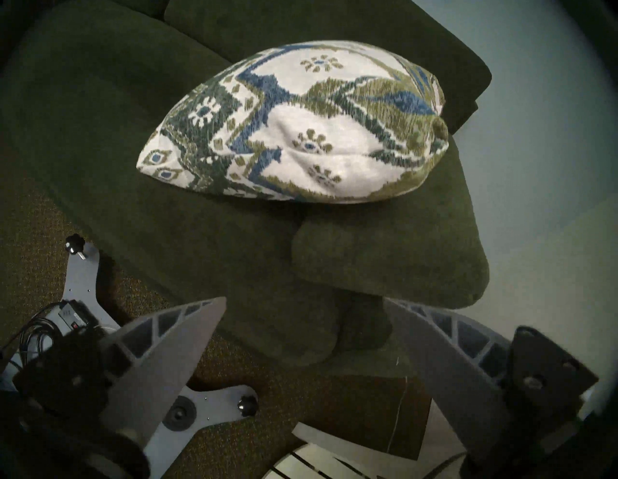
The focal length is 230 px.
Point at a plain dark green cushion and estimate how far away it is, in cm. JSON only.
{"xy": [410, 247], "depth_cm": 30.1}
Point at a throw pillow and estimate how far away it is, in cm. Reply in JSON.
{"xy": [320, 122], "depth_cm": 20.1}
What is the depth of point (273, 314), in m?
0.40
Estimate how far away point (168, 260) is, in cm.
38.2
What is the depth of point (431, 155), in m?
0.17
